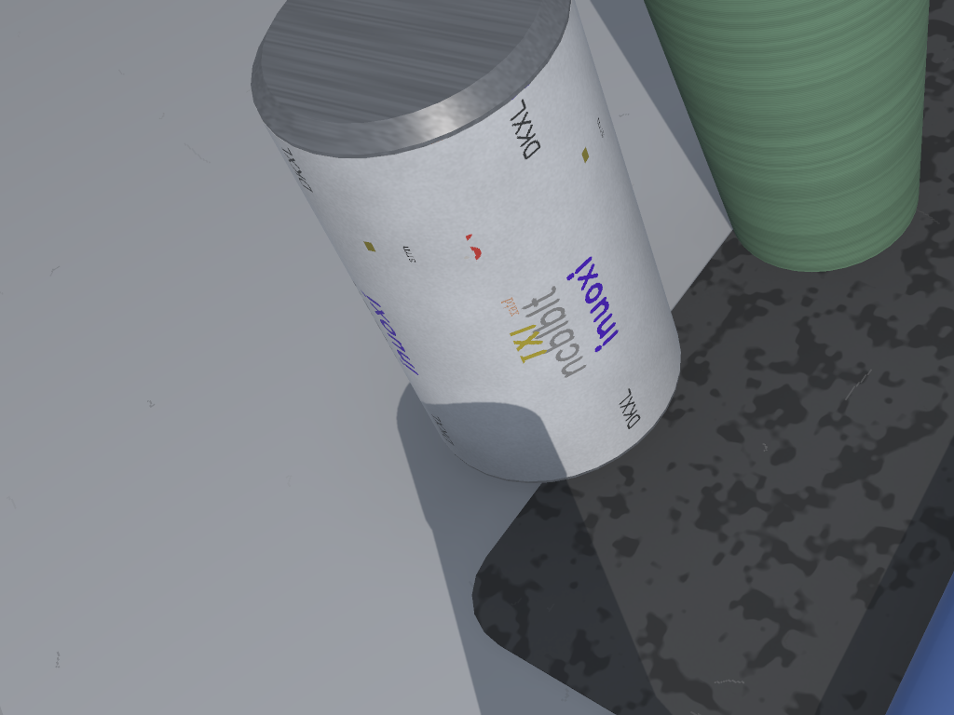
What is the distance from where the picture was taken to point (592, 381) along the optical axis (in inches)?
12.51

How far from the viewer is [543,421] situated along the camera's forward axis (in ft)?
1.060

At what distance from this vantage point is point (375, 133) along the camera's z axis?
0.258 metres

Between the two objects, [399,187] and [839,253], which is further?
[839,253]

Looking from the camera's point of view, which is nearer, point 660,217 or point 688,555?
point 688,555

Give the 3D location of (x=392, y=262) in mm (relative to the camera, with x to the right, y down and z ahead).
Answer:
(-17, -19, 284)

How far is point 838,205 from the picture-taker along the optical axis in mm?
339

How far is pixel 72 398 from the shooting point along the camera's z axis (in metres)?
0.417

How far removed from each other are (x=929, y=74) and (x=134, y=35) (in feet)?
0.943

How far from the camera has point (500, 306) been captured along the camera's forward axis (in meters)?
0.292

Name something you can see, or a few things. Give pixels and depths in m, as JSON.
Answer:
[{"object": "can", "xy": [480, 219], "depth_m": 0.273}]

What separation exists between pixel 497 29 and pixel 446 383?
8.7 centimetres

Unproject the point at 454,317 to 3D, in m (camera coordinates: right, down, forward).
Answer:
(-0.005, -0.008, 0.295)

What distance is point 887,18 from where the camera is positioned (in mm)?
297

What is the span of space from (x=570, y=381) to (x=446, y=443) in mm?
53

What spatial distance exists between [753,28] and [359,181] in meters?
0.091

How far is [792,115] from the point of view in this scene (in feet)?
1.028

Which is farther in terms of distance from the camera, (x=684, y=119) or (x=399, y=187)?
(x=684, y=119)
